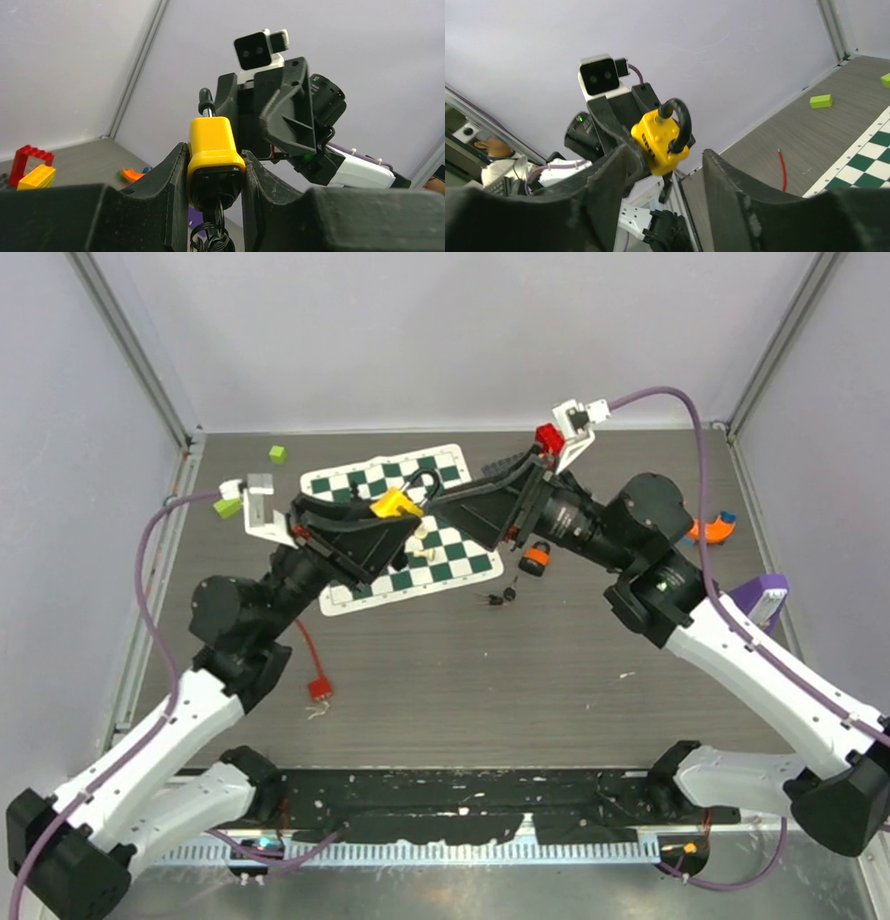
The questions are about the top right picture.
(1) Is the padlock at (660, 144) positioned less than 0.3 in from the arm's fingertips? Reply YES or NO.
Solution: NO
